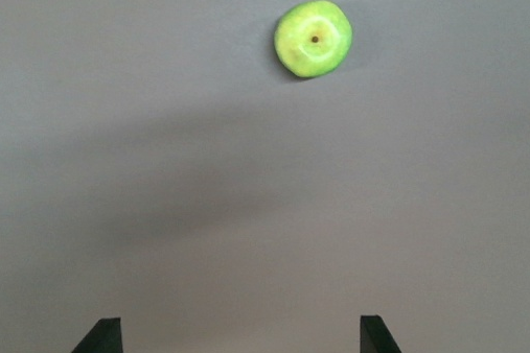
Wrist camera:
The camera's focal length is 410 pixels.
### What distance is the green apple from the camera at? Use centimetres. Leave out the unit.
41.0

### wrist cam: the green apple above or below the jaws' center line, how far
Use centimetres.
17.6 up

### Where is the green apple left-right relative to the gripper fingers, and how far? Use centimetres.
5.9 to the right

